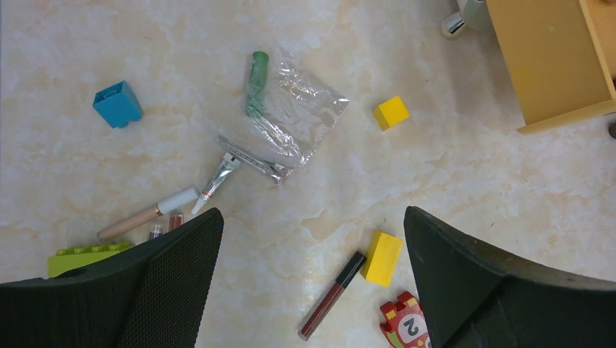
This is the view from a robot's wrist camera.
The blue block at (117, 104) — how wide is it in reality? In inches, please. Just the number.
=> 1.5
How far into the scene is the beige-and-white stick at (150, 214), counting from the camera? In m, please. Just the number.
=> 0.312
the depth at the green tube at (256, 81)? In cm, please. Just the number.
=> 32.7
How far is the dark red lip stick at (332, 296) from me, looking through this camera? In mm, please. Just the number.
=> 317
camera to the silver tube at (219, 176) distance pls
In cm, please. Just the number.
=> 32.2
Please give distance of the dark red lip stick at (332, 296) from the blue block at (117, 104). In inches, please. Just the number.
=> 11.3
